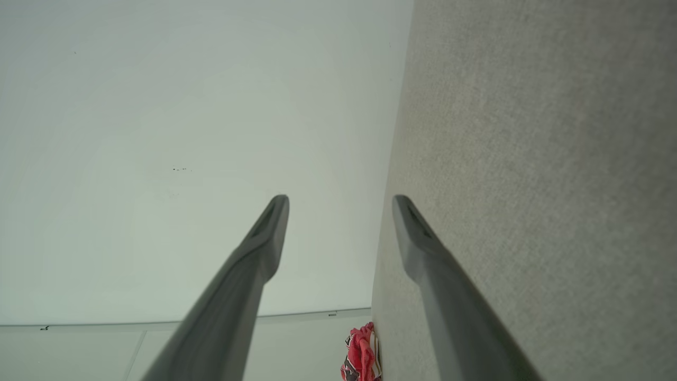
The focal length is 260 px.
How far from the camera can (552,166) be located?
0.12 metres

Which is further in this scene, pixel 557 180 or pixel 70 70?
pixel 70 70

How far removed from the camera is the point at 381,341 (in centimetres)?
49.4

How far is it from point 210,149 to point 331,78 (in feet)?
1.12

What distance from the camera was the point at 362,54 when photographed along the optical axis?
0.54 m

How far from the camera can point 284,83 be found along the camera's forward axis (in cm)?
56.2

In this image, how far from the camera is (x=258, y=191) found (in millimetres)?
707

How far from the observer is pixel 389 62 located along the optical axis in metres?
0.55

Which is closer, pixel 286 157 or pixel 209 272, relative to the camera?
pixel 286 157

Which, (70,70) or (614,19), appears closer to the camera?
(614,19)

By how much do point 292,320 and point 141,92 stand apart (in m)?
0.93

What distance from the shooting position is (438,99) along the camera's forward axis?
22.0 centimetres

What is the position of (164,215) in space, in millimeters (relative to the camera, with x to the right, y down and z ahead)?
(-501, 80, 733)

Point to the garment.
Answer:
(360, 353)

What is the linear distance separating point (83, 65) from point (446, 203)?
2.457 feet

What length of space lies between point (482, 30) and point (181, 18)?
0.56 meters

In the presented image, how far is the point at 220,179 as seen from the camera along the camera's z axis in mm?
681

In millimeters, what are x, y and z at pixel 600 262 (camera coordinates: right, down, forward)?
(107, 31, 100)
